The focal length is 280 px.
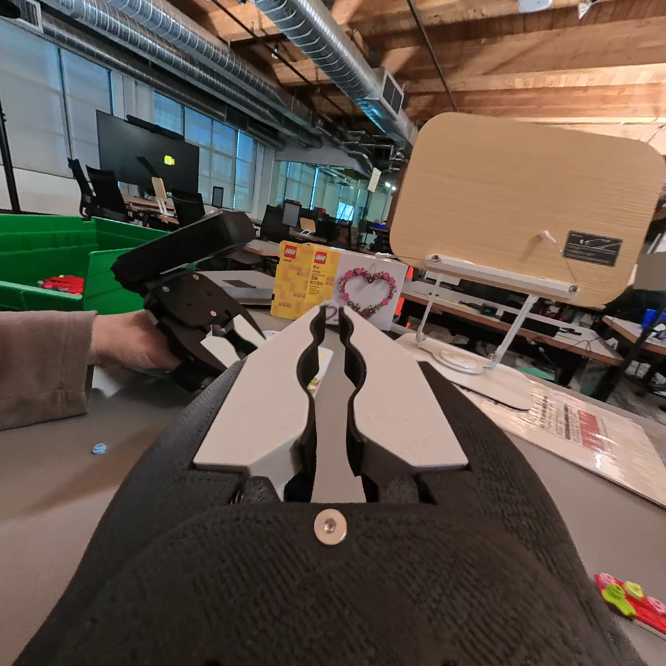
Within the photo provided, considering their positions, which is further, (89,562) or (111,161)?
(111,161)

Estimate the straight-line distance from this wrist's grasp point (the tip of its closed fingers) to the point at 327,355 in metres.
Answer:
0.276

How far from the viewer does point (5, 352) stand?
204 millimetres

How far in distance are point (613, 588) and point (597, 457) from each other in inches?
7.58

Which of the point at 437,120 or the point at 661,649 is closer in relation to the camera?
the point at 661,649

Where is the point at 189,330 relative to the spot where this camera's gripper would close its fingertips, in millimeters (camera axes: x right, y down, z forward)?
(-118, 11, 78)

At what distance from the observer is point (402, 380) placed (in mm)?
88

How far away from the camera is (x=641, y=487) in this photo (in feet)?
0.930

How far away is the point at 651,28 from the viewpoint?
2.749 metres

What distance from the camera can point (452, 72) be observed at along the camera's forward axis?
12.286 ft

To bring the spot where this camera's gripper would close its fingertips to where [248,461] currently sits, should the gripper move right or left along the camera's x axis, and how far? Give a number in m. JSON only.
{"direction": "left", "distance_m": 0.019}

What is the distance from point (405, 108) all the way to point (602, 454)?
20.722 ft

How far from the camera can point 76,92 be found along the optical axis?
4.446m

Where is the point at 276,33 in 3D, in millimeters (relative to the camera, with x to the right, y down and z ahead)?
(-750, -4008, 3739)

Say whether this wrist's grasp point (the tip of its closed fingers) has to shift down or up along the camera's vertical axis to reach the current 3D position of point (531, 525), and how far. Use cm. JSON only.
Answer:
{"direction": "down", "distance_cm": 5.1}

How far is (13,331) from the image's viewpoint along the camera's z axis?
8.16 inches

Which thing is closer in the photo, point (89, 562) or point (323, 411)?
point (89, 562)

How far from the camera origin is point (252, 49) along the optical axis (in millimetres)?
4511

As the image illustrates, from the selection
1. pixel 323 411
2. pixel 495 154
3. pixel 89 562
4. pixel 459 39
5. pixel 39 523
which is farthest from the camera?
pixel 459 39

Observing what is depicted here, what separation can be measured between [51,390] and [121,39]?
239.68 inches

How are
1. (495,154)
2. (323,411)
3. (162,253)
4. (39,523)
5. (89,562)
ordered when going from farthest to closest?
(495,154) → (323,411) → (162,253) → (39,523) → (89,562)

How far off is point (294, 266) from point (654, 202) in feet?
1.733

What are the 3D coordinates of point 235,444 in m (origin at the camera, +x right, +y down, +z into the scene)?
(-0.024, 0.027, 0.069)

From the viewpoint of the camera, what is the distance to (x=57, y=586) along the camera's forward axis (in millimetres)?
133

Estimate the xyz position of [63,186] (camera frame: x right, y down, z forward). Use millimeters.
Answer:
(-4410, -2394, 4575)

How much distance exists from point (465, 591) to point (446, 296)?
2.010 metres

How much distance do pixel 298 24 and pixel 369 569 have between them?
3.875m
